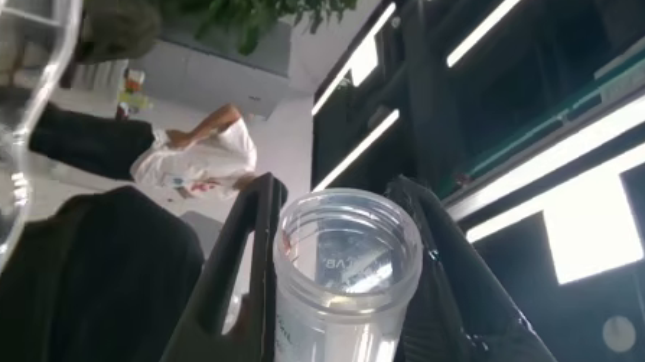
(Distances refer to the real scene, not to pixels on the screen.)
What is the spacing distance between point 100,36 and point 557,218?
2993 millimetres

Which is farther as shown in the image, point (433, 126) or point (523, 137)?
point (433, 126)

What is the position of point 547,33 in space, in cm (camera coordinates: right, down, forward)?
(172.7, -112.5, 377.0)

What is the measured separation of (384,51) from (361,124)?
92.4 centimetres

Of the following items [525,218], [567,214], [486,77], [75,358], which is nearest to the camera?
[75,358]

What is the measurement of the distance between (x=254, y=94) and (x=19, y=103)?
10.450ft

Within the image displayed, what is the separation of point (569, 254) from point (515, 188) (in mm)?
597

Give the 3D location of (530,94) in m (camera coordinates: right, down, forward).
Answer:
(1.636, -0.676, 3.836)

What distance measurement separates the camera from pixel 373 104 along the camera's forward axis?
19.054 feet

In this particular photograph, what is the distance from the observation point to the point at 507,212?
357.0 centimetres

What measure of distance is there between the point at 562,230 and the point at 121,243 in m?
3.045

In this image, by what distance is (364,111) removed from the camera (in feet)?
19.603

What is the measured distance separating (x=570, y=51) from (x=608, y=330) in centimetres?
197.3

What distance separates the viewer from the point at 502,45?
418.2 cm

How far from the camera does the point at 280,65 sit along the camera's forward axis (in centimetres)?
332.7

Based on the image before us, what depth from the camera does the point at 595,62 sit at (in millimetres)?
3358

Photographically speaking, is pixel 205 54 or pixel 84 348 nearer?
pixel 84 348

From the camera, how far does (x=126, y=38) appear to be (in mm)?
2403

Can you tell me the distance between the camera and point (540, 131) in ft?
10.379

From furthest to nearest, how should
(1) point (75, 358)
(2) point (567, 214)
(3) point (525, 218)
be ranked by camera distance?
(3) point (525, 218) → (2) point (567, 214) → (1) point (75, 358)

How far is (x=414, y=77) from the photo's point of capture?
4.685 metres

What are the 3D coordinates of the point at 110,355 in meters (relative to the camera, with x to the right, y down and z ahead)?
(-0.314, 0.258, 0.658)

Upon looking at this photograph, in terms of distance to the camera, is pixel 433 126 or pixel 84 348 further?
pixel 433 126
